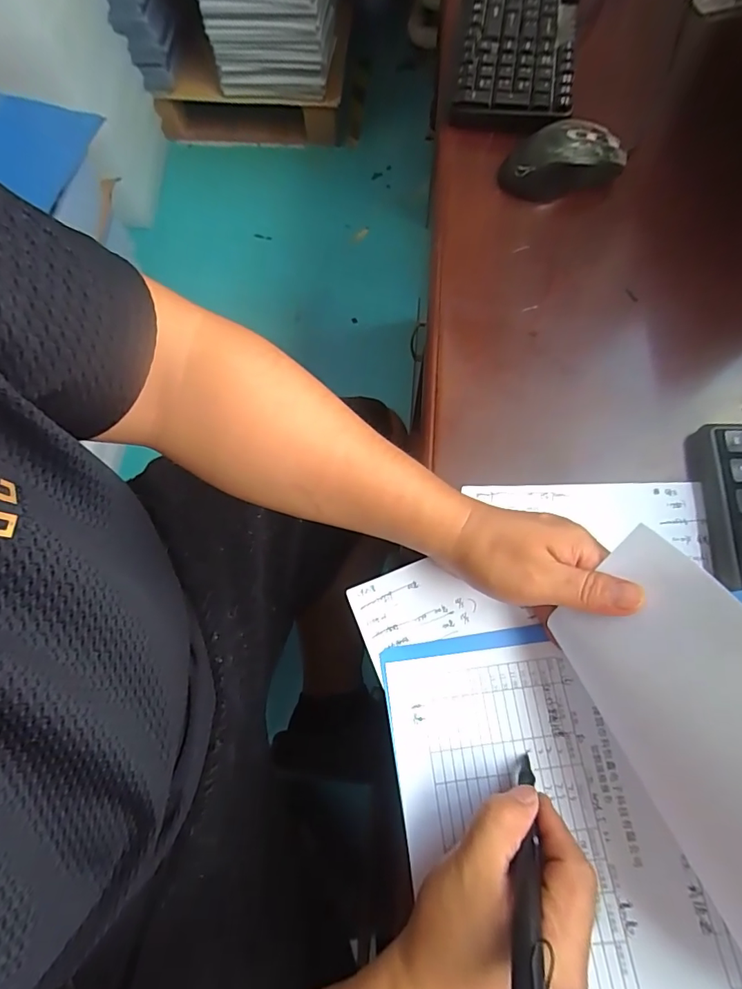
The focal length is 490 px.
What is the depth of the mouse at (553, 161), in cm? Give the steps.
Opposite edges: (496, 179), (621, 143)
True size ~ 12.2 cm
Size in pixels = sqrt((621 - 496)**2 + (179 - 143)**2) = 130 px
Depth = focal length * true size / size in pixels = 490 * 12.2 / 130 = 46.0 cm
